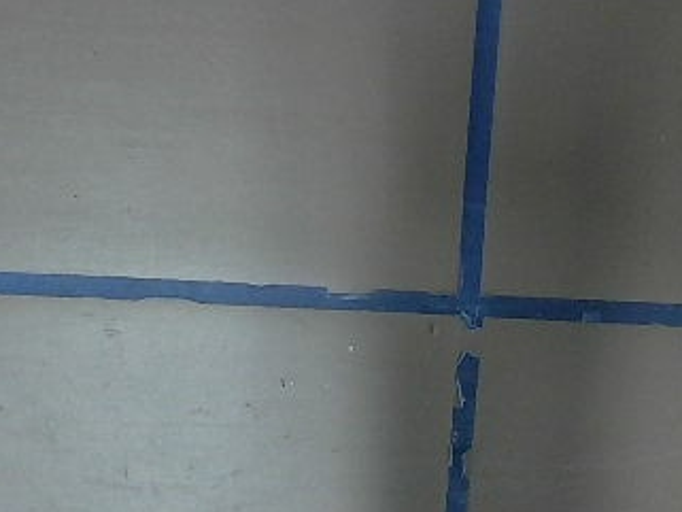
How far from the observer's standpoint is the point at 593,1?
41.4 cm

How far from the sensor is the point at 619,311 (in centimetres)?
43.4

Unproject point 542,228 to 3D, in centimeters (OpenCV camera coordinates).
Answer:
(8.7, -1.2, 42.8)

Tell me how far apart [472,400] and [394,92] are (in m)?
0.140

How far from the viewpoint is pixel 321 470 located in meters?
0.443

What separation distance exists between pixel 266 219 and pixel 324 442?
10.4cm

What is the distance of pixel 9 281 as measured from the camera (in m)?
0.429

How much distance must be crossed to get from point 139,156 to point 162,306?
0.067 metres

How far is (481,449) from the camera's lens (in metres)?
0.442

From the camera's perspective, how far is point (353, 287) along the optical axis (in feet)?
1.414

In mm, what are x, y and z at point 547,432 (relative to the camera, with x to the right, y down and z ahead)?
(92, 79, 442)

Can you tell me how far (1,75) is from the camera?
1.364 ft

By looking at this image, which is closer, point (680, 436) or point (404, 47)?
point (404, 47)

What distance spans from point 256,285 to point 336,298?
0.117ft

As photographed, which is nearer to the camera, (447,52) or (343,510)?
(447,52)

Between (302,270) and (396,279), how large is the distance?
41 millimetres

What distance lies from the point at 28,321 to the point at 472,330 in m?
0.196

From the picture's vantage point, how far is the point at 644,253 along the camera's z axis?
0.430 metres

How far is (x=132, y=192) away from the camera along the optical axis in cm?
42.4

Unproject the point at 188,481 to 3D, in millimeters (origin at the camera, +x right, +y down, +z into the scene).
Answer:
(-70, 103, 444)

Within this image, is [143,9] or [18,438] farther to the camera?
[18,438]
